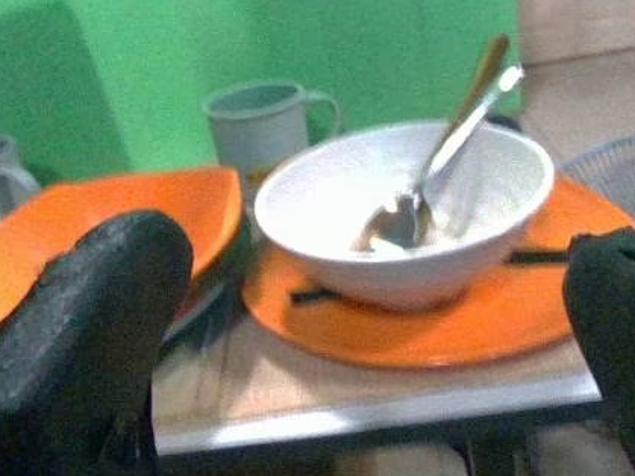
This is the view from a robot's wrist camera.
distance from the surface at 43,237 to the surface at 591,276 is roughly 40.5 centimeters
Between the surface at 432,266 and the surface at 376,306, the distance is 6.7 centimeters.
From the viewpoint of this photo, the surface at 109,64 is 55.7 centimeters away.
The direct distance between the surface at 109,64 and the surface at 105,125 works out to 6.0 centimeters.
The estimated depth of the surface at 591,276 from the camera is 9.2 centimeters.
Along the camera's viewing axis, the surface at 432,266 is 28.5 centimeters out.
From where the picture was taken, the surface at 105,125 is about 58.6 centimeters away.
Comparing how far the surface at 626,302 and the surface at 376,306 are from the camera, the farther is the surface at 376,306.
